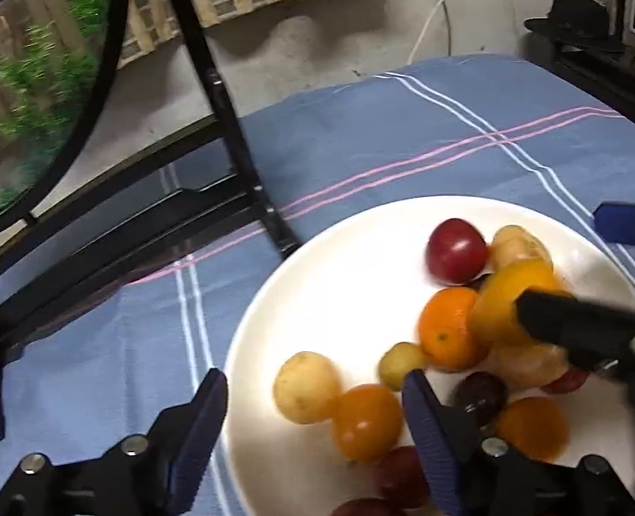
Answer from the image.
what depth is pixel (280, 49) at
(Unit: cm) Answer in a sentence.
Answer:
Seen from the camera, pixel (280, 49) lies at a depth of 80.9 cm.
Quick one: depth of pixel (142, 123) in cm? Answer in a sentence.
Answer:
In this image, the depth of pixel (142, 123) is roughly 81.5 cm.
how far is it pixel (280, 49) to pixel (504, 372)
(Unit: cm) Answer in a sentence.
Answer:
The vector from pixel (280, 49) to pixel (504, 372) has a length of 89.0 cm.
